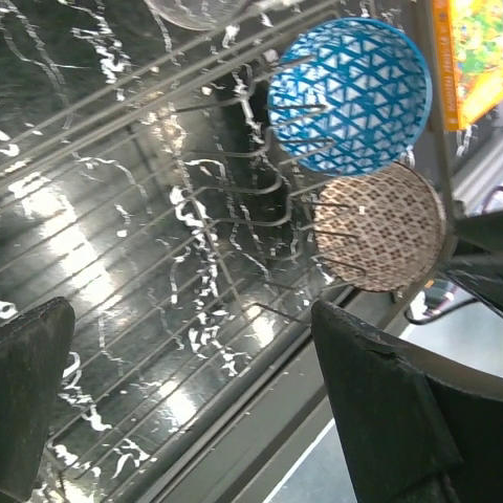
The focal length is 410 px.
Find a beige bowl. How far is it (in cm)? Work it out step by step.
Pixel: (381, 224)
Opposite edges: (317, 247), (444, 214)
Span in pixels = sqrt((444 - 317)**2 + (247 - 214)**2) = 131 px
True span ~ 11.4 cm
Depth = focal length * true span / span in pixels = 410 * 11.4 / 131 = 35.7 cm
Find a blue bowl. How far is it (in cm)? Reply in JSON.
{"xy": [350, 93], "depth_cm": 32.3}
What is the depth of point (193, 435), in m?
0.393
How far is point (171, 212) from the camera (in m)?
0.336
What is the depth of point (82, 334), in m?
0.311
